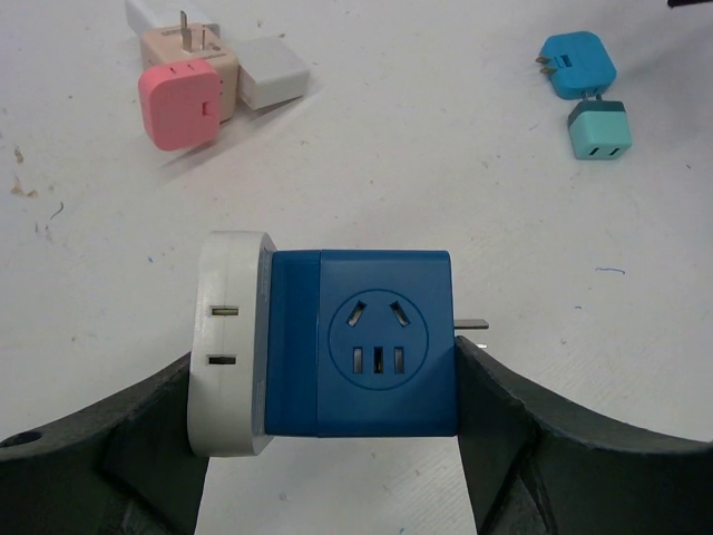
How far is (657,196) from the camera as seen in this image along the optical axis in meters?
0.374

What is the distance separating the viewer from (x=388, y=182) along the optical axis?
367 millimetres

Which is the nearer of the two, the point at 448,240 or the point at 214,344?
the point at 214,344

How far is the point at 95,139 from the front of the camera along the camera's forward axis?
0.370 meters

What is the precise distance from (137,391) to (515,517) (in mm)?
86

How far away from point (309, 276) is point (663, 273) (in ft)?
1.106

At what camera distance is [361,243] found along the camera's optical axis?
0.348 m

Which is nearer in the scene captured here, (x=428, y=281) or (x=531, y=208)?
(x=428, y=281)

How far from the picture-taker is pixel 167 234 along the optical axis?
1.127 feet

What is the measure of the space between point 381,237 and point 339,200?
48 mm

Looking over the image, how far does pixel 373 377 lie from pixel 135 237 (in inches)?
11.28

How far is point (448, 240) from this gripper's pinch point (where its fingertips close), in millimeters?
223

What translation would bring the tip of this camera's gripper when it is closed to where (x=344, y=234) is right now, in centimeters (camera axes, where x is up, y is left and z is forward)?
(5.4, 0.7, 20.1)

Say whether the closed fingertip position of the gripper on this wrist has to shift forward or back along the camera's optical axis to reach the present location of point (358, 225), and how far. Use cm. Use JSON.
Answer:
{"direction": "forward", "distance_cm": 20.5}

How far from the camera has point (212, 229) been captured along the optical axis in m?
0.347

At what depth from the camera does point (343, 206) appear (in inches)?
14.09

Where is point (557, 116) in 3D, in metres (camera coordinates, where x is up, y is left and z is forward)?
(0.143, -0.179, 0.398)

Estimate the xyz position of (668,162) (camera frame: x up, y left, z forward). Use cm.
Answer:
(9.8, -27.5, 38.6)

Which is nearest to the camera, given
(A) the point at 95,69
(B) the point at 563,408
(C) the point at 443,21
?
(B) the point at 563,408

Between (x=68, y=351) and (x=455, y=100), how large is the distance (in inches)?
14.88

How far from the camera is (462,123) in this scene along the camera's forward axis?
0.391 meters

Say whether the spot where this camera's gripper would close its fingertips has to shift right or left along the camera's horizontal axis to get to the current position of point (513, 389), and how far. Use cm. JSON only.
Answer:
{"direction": "right", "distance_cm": 4.1}

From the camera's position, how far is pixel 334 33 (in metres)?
0.420

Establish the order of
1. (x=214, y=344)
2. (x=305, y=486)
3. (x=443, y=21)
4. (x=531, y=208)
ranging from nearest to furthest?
(x=214, y=344) → (x=305, y=486) → (x=531, y=208) → (x=443, y=21)

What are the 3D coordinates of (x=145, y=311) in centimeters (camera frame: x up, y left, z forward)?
(-3.0, 16.3, 32.3)

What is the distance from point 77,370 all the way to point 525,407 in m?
0.326
